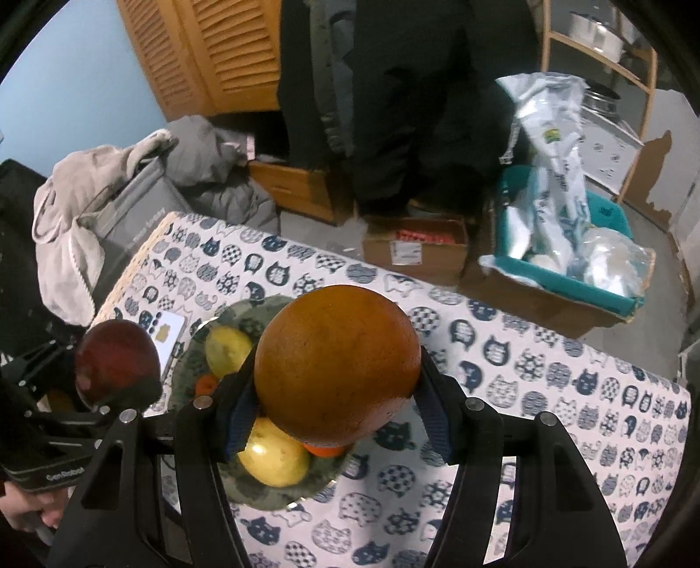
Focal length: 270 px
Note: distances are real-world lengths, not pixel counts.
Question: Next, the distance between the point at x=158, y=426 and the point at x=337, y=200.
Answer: 82.2 centimetres

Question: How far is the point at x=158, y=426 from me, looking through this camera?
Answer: 6.1 centimetres

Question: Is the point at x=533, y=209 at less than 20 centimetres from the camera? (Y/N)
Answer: N

